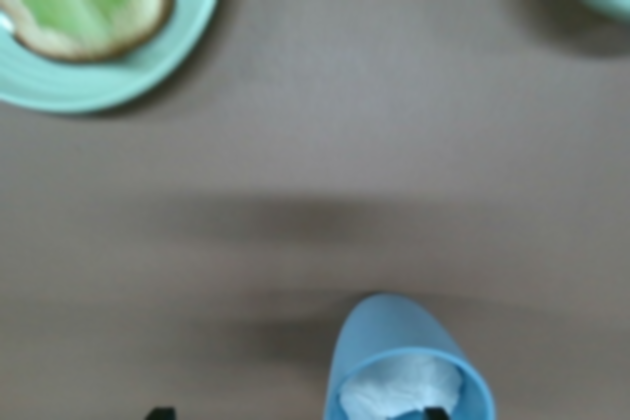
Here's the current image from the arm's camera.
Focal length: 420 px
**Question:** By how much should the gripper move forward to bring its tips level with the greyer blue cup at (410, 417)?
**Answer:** About 8 cm

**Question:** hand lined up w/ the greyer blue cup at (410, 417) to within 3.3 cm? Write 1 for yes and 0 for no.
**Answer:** 0

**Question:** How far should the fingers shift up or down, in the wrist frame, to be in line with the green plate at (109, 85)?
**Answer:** 15 cm up

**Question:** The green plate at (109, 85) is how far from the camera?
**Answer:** About 24 cm

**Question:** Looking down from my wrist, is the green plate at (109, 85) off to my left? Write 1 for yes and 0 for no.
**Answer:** 1

